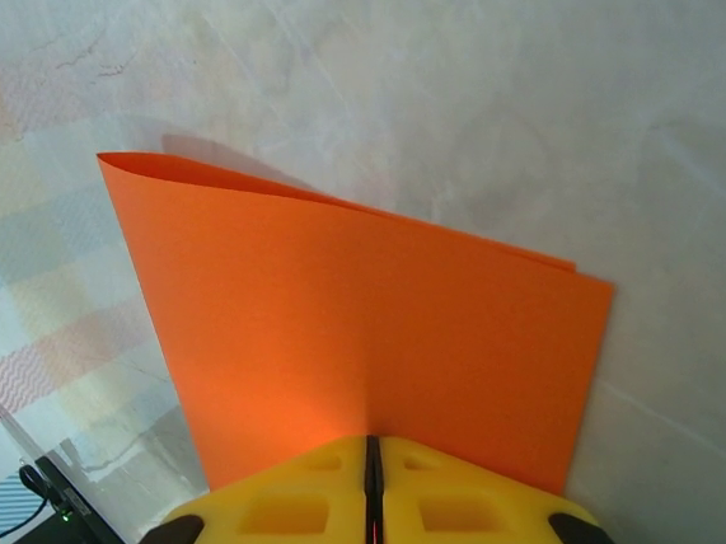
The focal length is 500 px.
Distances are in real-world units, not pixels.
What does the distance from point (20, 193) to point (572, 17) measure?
0.606 feet

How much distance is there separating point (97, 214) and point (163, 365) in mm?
49

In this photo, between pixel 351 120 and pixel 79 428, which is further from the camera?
pixel 79 428

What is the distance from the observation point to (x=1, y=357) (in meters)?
0.393

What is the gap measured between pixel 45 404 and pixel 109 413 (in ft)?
0.546

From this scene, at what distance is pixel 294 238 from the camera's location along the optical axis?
7.8 centimetres

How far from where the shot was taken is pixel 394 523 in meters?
0.061

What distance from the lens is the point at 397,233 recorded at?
6.5 centimetres

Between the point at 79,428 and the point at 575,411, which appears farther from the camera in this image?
the point at 79,428

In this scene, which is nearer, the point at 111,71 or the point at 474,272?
the point at 474,272

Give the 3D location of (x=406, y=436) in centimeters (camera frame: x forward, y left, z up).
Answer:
(8.3, -0.7, -2.8)

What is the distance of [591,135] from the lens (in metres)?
0.046

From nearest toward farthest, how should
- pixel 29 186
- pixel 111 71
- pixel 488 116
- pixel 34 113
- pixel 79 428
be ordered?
pixel 488 116 < pixel 111 71 < pixel 34 113 < pixel 29 186 < pixel 79 428

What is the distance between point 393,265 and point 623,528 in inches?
1.80

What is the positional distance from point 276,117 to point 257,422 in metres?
0.073

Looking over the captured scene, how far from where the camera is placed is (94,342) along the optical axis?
7.60 inches

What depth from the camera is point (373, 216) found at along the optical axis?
2.63 inches

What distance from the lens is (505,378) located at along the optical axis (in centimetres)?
6.5

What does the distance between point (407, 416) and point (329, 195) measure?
0.123ft

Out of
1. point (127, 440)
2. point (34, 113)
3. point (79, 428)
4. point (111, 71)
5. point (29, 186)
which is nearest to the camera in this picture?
point (111, 71)

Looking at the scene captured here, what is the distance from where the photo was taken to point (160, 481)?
22.4 centimetres

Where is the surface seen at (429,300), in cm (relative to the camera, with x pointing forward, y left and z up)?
(6.7, -0.9, -0.4)

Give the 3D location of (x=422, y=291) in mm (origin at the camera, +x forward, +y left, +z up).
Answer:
(67, -8, -3)
